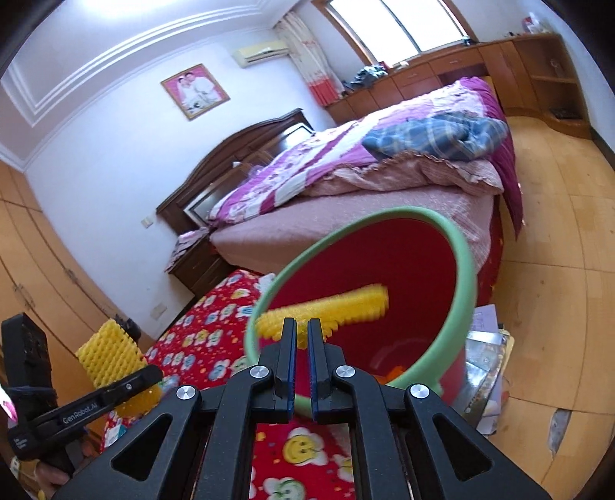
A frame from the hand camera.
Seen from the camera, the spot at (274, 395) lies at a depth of 0.073 meters.
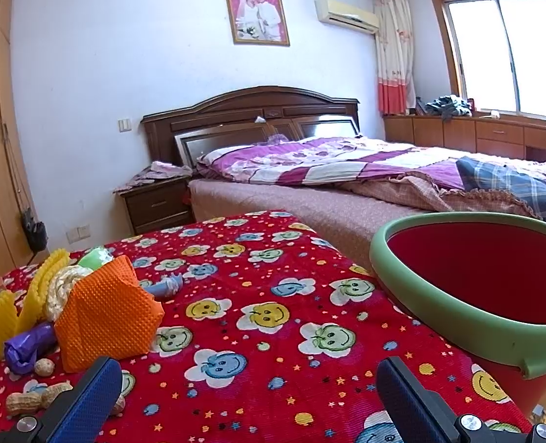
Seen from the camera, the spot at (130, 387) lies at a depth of 0.153 meters.
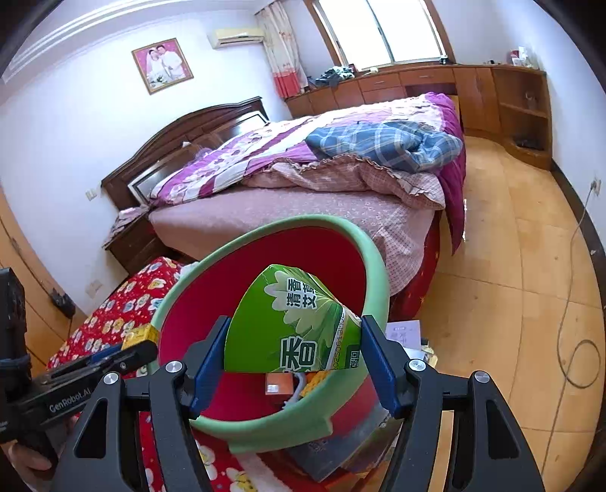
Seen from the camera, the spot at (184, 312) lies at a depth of 0.262 meters.
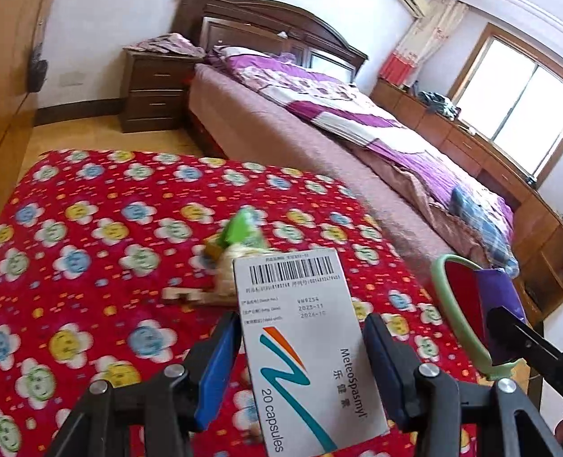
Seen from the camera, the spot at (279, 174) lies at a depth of 0.468 meters.
